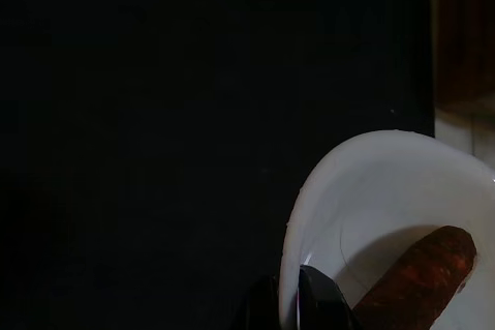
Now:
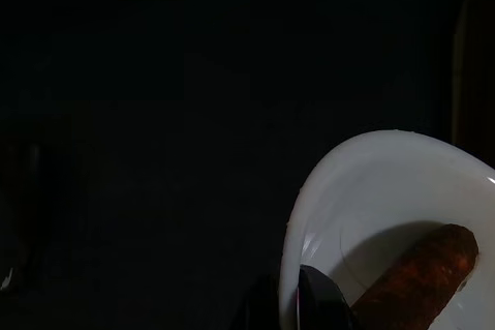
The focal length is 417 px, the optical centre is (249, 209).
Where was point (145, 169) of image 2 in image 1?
[131, 51]
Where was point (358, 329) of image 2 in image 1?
on the gripper
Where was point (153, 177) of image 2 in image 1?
[139, 60]
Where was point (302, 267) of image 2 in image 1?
on the gripper
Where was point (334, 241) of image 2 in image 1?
moved
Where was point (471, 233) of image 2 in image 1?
moved
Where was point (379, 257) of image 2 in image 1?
moved
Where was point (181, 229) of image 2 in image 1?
[169, 113]
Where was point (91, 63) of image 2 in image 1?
out of view
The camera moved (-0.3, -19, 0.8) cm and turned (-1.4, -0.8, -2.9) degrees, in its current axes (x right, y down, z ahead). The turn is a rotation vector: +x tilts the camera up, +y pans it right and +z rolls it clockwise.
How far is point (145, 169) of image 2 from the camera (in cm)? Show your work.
Same point in image 1: (131, 51)
Lens distortion: small
With the camera's turn undone = (131, 51) rotated by (1.4, 0.8, 2.9) degrees = (145, 34)
Shift in y = 34 - 169 = -135 px
Pixels from centre = 34 - 209 = -175 px
Depth = (focal length * move down - pixels from centre * move ahead) / shift = (417 * (-19) - (-175) * 0.8) / (-135) = (-7923 - (-140)) / (-135) = -7783 / (-135) = 57.7 cm
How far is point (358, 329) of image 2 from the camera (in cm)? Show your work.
Same point in image 1: it moves with the camera, so can't triangulate
Estimated depth ≈ 8.1 cm
